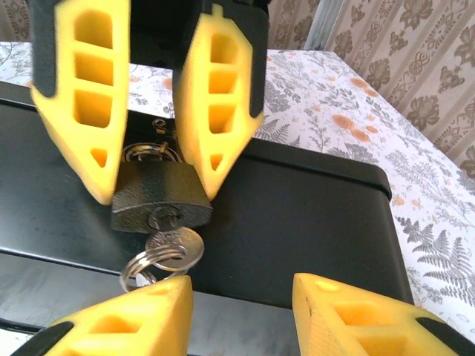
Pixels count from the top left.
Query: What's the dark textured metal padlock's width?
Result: 2.9 cm.
